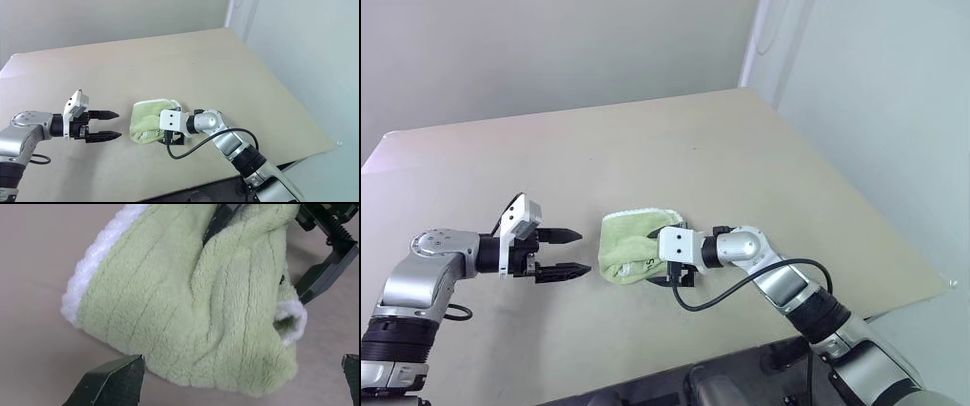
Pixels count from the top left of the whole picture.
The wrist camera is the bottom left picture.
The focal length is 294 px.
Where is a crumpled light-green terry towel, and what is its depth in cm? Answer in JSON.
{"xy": [201, 303], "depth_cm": 15.0}
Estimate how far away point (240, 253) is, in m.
0.16
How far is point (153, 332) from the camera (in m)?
0.14
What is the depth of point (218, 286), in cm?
15.3
